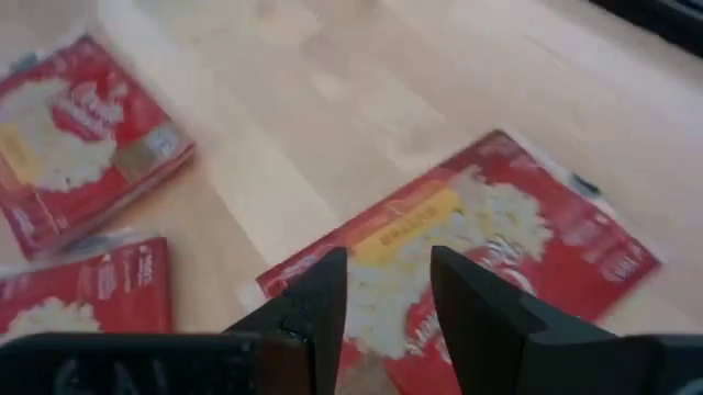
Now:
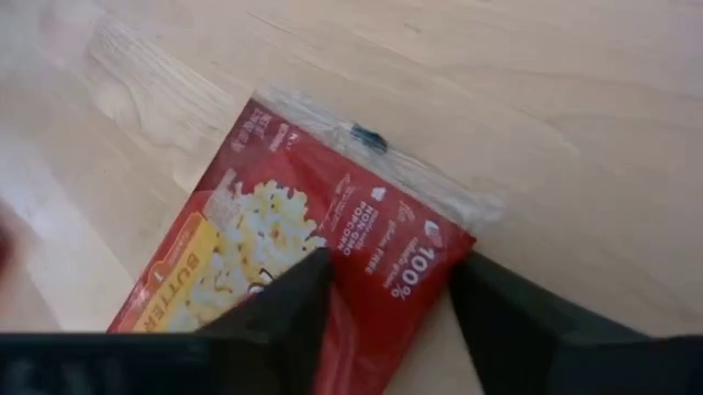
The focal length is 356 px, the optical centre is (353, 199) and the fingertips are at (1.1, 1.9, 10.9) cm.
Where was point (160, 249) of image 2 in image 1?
[398, 193]
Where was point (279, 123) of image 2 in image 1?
[520, 152]
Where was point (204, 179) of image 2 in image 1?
[447, 163]
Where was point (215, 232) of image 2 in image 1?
[457, 199]
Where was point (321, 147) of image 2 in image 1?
[553, 177]
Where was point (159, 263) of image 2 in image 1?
[397, 202]
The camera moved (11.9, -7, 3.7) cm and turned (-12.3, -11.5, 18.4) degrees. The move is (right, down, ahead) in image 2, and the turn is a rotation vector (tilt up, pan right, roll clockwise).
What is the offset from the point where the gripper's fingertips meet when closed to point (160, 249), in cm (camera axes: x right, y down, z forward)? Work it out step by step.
Match in image 1: (398, 193)
Lens distortion: small
With the camera's turn undone = (398, 193) rotated by (12.3, 11.5, -18.4) degrees = (458, 87)
Shift in x = 458 - 160 = 298 px
Pixels from centre = 458 - 353 = 105 px
Depth = (focal length * move right - pixels from centre * move ahead) / shift = (356 * 11.9 - 105 * 3.7) / 298 = (4236.4 - 388.5) / 298 = 3847.9 / 298 = 12.9 cm
Right of the camera = (x - centre x) * depth / focal length = (160 - 353) * 12.9 / 356 = -7.0 cm
Down from the camera = (y - centre y) * depth / focal length = (249 - 199) * 12.9 / 356 = 1.8 cm
Offset = (right, down, depth) - fingertips = (-7.0, 1.8, 12.9) - (1.1, 1.9, 10.9) = (-8.1, -0.1, 2.0) cm
Between the fingers? no
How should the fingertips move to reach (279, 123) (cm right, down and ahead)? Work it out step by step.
Match in image 1: (520, 152)
Lens distortion: small
With the camera's turn undone = (520, 152) rotated by (12.3, 11.5, -18.4) degrees = (591, -15)
Shift in x = 591 - 279 = 312 px
Pixels from centre = 591 - 353 = 238 px
Depth = (focal length * move right - pixels from centre * move ahead) / shift = (356 * 11.9 - 238 * 3.7) / 312 = (4236.4 - 880.6) / 312 = 3355.8 / 312 = 10.8 cm
Right of the camera = (x - centre x) * depth / focal length = (279 - 353) * 10.8 / 356 = -2.2 cm
Down from the camera = (y - centre y) * depth / focal length = (123 - 199) * 10.8 / 356 = -2.3 cm
Offset = (right, down, depth) - fingertips = (-2.2, -2.3, 10.8) - (1.1, 1.9, 10.9) = (-3.3, -4.2, -0.1) cm
Between the fingers? no
